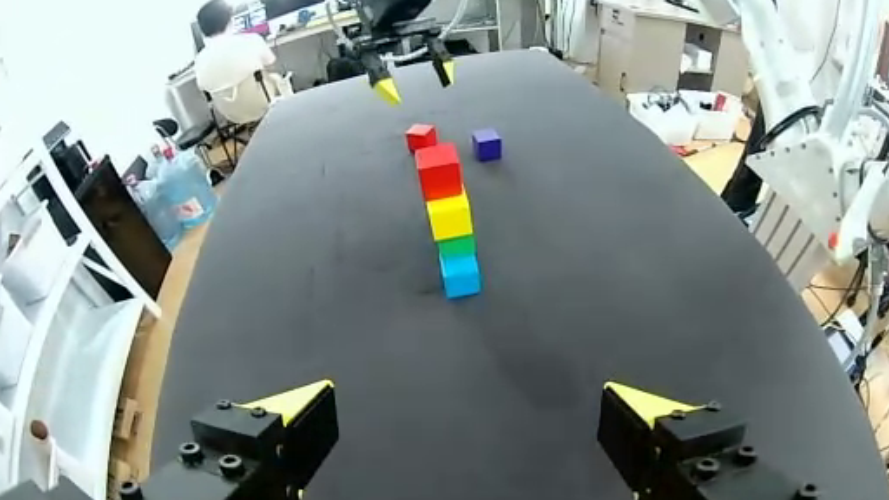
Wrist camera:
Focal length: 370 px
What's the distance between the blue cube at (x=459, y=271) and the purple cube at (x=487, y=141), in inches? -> About 8.4 inches.
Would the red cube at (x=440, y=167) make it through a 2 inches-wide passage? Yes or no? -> Yes.
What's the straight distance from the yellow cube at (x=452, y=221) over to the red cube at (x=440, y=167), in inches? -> About 1.7 inches.
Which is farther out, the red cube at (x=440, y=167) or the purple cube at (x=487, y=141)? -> The purple cube.
